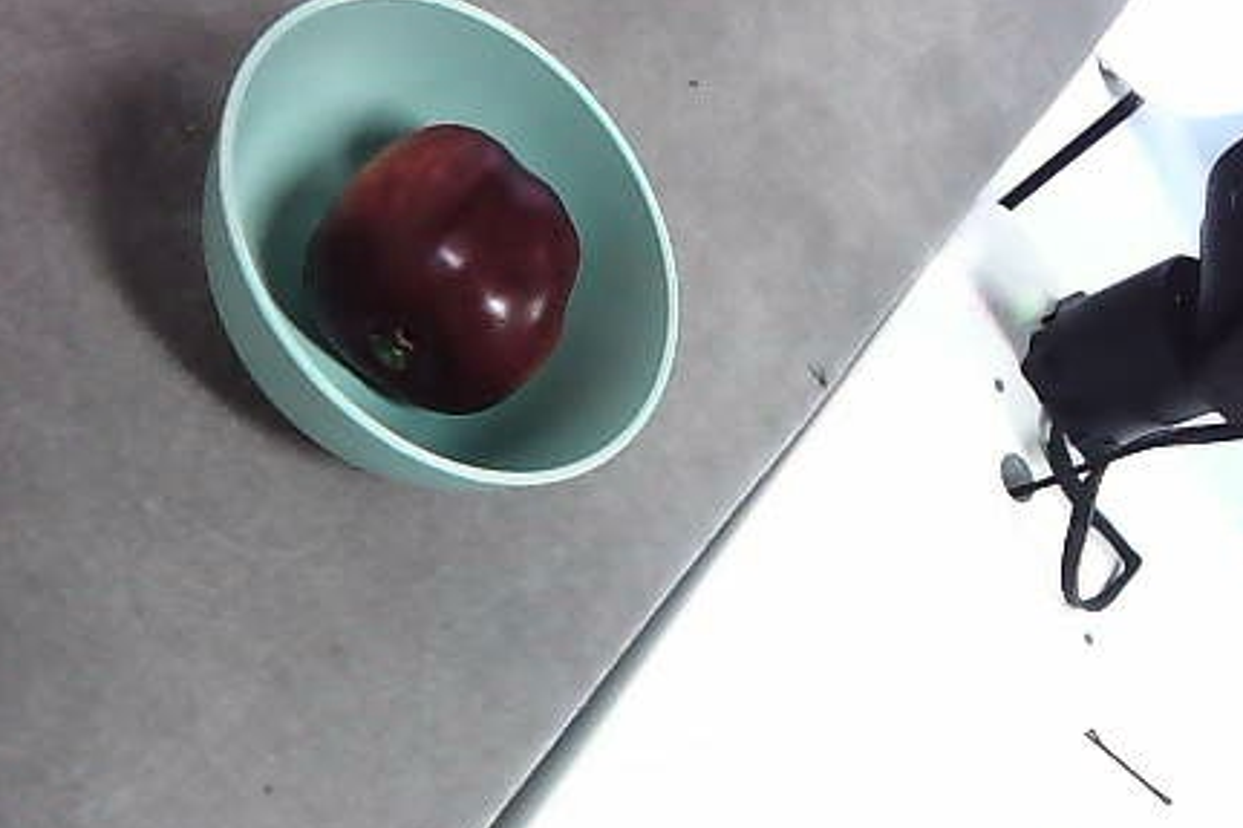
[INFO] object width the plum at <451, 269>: 2.4 inches
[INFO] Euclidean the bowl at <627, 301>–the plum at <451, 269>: 2.3 inches
